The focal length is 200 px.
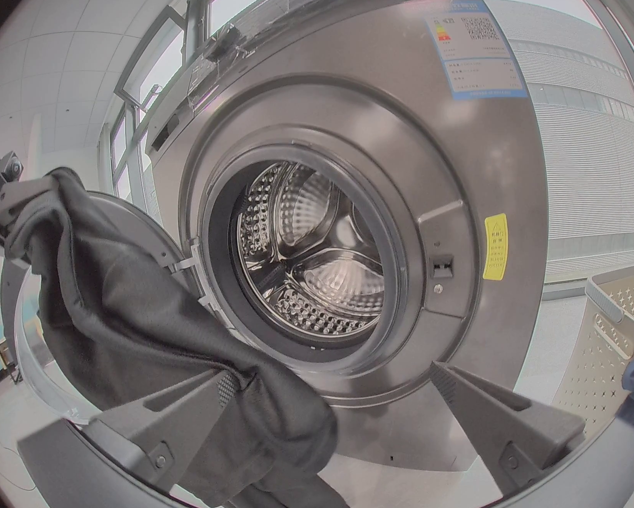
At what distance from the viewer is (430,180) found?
0.481ft

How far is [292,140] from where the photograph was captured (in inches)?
7.68

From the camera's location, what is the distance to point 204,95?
0.731ft

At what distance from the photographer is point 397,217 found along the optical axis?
0.171 m

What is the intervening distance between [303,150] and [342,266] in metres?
0.387

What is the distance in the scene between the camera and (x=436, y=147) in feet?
0.439

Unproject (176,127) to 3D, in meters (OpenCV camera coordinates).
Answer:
(-0.245, -0.220, 0.273)

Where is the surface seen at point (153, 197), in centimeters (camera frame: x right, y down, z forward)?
(-36.9, -13.0, 37.2)

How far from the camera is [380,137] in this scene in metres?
0.156

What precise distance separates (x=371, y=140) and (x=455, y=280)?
14.8 cm

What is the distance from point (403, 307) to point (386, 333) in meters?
0.038

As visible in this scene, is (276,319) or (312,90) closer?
(312,90)

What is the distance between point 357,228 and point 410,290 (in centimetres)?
31.5

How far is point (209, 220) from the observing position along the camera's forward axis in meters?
0.294

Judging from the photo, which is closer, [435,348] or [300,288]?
[435,348]

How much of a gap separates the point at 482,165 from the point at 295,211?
0.500 m

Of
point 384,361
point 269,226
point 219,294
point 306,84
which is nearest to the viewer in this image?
point 306,84

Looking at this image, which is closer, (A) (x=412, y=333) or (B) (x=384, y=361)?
(A) (x=412, y=333)

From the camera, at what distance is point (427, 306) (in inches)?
6.91

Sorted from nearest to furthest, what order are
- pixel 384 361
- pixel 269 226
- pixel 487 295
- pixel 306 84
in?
pixel 487 295, pixel 306 84, pixel 384 361, pixel 269 226

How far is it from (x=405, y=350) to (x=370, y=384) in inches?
3.28

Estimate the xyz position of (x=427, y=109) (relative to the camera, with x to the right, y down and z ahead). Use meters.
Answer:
(0.086, -0.118, 0.126)

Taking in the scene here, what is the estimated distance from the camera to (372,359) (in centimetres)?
22.0
